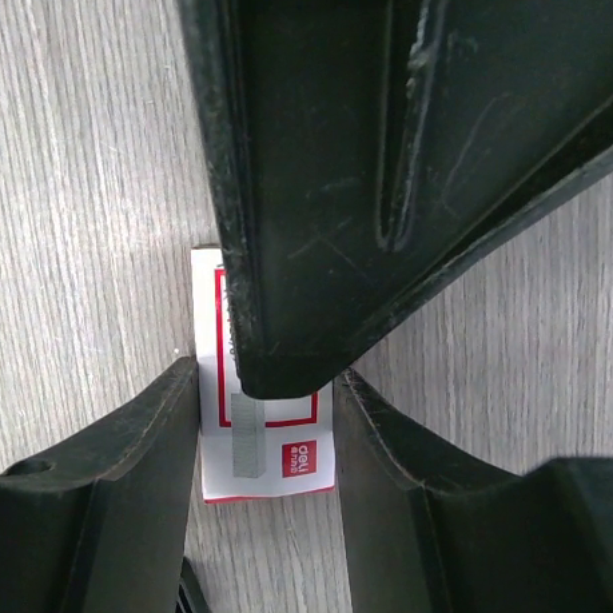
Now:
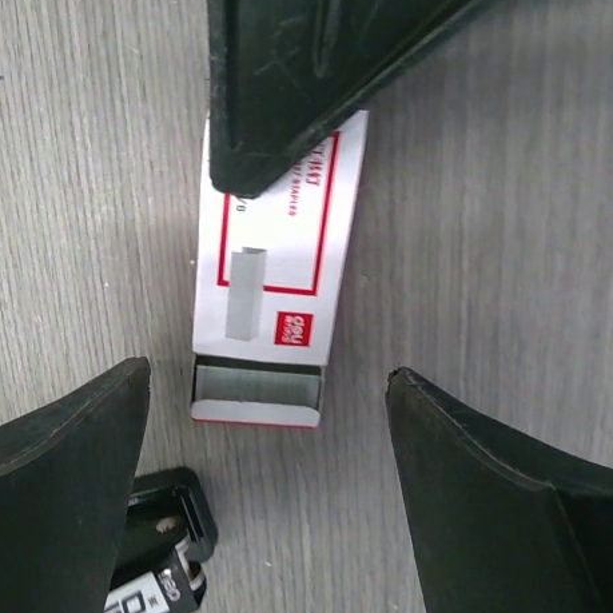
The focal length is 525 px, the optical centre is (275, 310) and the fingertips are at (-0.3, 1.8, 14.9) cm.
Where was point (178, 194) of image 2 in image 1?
[159, 286]
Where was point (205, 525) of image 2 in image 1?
[197, 612]
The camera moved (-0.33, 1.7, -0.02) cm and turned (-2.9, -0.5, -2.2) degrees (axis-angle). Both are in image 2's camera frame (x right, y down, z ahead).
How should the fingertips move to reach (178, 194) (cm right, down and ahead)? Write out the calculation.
Same point in image 1: (159, 286)
Lens distortion: small
Corrected for the turn = (159, 286) rotated by (2.9, 0.5, 2.2) degrees = (165, 255)
Disparity in y = 255 - 194 = 61 px
Pixels from centre = 255 - 310 = -55 px
Depth = (focal length * move down - pixels from centre * move ahead) / disparity = (525 * 1.7 - (-55) * (-0.02)) / 61 = (892.5 - 1.1) / 61 = 891.4 / 61 = 14.6 cm
Right of the camera = (x - centre x) * depth / focal length = (178 - 275) * 14.6 / 525 = -2.7 cm
Down from the camera = (y - centre y) * depth / focal length = (194 - 310) * 14.6 / 525 = -3.2 cm
Offset = (right, down, depth) - fingertips = (-2.7, -3.2, 14.6) - (-0.3, 1.8, 14.9) = (-2.4, -5.0, -0.3) cm
Between the fingers? no
